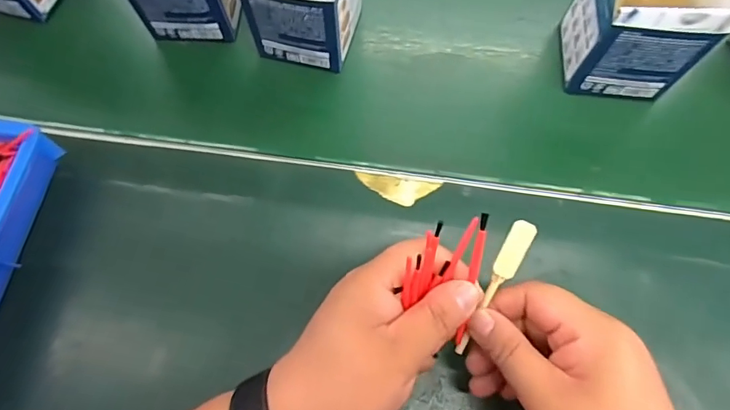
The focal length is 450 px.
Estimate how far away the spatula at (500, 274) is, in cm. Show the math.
Edges: (527, 221), (460, 355)
Physical size ≈ 8.9 cm
Apparent size = √((527 - 460)² + (355 - 221)²) = 150 px
Depth = focal length × physical size / apparent size = 450 × 8.9 / 150 = 26.7 cm
